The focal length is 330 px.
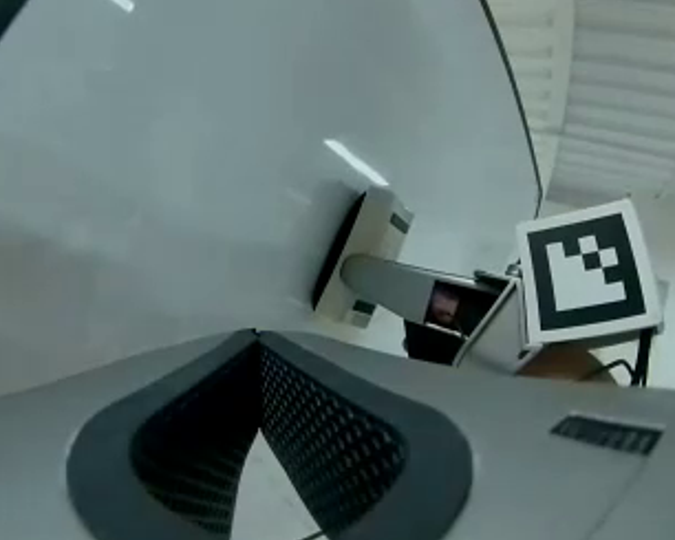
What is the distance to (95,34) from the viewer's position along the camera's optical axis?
4.21 inches

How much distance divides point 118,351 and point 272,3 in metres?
0.261

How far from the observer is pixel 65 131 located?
0.391ft

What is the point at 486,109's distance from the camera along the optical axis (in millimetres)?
516

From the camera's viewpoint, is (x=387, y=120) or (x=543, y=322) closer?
(x=543, y=322)

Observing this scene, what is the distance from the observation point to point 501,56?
1.717 ft

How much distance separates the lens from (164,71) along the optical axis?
143 millimetres

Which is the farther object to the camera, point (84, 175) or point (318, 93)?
point (318, 93)

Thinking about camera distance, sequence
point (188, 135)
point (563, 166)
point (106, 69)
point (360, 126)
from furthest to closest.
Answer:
point (563, 166) → point (360, 126) → point (188, 135) → point (106, 69)

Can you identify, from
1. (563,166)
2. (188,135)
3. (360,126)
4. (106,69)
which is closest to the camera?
(106,69)

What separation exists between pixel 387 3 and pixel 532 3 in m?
1.940

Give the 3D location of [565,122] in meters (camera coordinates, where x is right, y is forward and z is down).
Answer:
(1.930, 2.385, -1.040)

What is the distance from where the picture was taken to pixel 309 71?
0.220 m

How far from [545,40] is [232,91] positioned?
7.731 ft

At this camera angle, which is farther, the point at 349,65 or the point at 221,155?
the point at 349,65

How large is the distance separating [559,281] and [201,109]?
0.710ft

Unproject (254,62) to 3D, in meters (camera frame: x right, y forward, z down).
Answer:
(-0.051, 0.184, -0.134)

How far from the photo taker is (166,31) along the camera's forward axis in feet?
0.436

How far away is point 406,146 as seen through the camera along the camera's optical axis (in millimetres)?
355

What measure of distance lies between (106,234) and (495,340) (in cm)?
21.5

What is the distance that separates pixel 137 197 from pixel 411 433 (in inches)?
6.81

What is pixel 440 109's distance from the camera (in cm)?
38.9

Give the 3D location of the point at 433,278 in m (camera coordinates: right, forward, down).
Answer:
(0.058, 0.212, 0.007)
